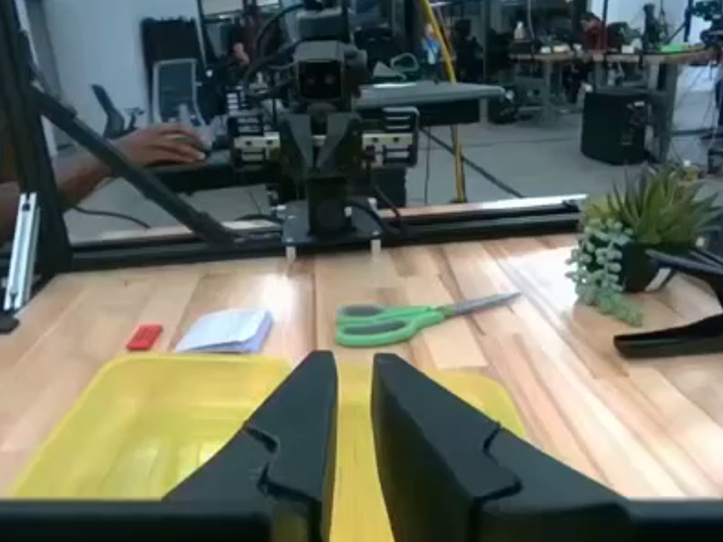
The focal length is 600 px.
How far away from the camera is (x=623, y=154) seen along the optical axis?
4.405 meters

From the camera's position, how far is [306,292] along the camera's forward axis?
2.121 feet

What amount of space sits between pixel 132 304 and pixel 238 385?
0.243 metres

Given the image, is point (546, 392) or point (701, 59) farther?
point (701, 59)

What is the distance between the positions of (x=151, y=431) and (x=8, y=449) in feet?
0.321

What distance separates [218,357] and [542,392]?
0.823 feet

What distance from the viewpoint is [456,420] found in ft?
0.253

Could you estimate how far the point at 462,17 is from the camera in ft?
16.296

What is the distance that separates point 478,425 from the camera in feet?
0.248

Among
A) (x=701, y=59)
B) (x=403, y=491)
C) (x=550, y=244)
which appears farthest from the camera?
(x=701, y=59)

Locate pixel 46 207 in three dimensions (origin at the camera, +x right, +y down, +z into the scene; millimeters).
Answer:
(-399, -80, 712)

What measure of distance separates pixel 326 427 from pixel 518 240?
2.467 ft

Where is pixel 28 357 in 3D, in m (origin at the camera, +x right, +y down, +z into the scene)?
(-0.306, 0.080, 0.514)

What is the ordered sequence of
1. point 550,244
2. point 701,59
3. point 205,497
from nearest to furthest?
1. point 205,497
2. point 550,244
3. point 701,59

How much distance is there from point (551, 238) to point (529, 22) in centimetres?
477.8

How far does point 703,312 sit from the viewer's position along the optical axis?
587mm

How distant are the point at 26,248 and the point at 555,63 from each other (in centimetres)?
512.8

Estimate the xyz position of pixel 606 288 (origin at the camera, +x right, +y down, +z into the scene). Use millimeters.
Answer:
(231, 17, 588)

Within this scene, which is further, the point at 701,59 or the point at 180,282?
the point at 701,59

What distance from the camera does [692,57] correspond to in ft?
13.257

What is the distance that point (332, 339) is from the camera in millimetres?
543

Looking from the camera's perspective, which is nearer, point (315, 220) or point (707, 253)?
point (707, 253)

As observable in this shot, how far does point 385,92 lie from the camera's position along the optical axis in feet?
4.310
